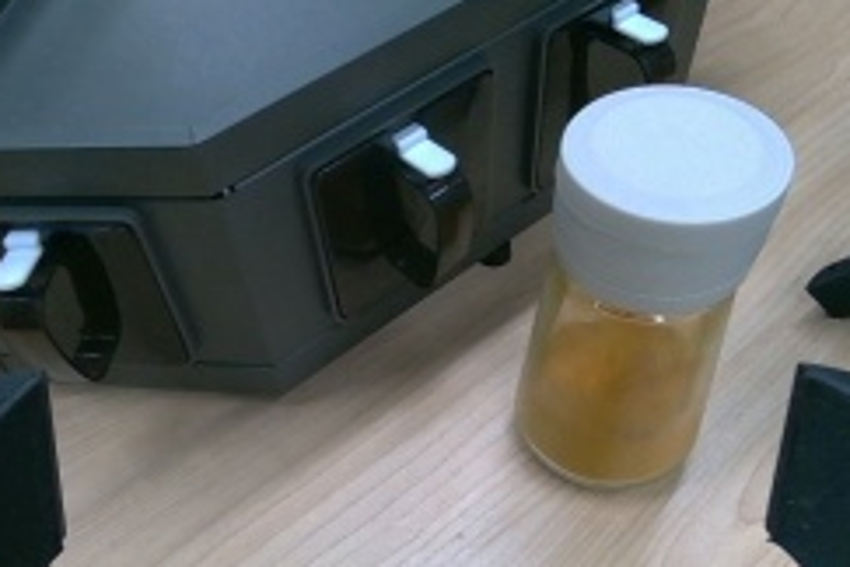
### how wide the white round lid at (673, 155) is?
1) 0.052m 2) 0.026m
1)

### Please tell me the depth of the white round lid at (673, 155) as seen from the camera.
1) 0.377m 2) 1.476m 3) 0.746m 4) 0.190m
4)

